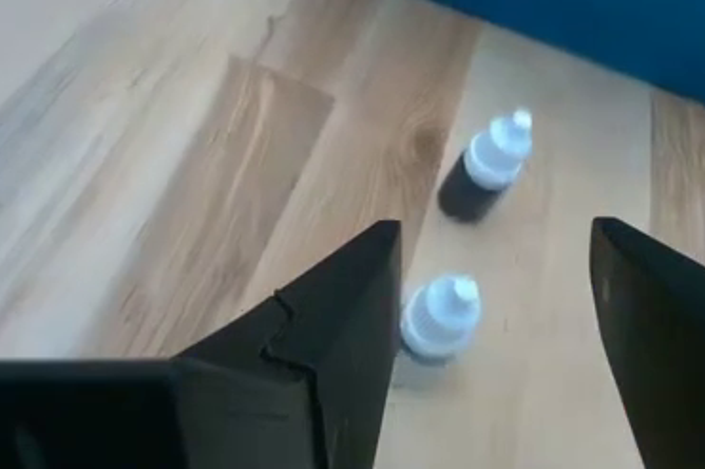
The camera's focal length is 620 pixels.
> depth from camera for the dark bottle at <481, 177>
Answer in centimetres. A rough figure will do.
20
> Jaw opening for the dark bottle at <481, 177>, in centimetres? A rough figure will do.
2
